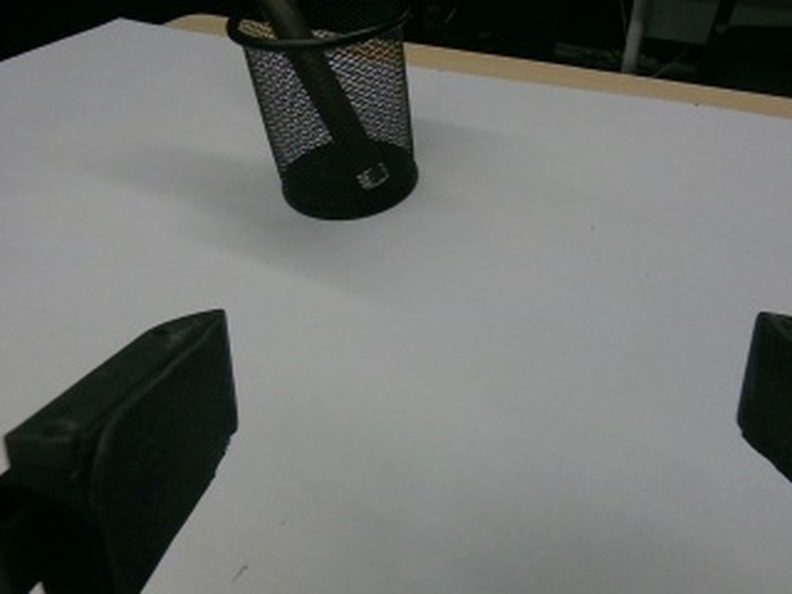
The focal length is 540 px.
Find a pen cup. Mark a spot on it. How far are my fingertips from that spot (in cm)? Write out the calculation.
Where the fingertips would meet: at (479, 327), depth ≈ 11.2 cm
Pen cup: at (330, 85), depth ≈ 25.1 cm
Forward = object depth - fingertip depth = 25.1 - 11.2 = 13.9 cm
Right of the fingertips ≈ -5.9 cm
Down from the fingertips ≈ -10.5 cm
Distance = √(forward² + right² + down²) = √(13.9² + (-5.9)² + (-10.5)²) = 18.4 cm
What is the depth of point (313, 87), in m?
0.25
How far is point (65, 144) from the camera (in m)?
0.38
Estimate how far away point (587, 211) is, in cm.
29.7
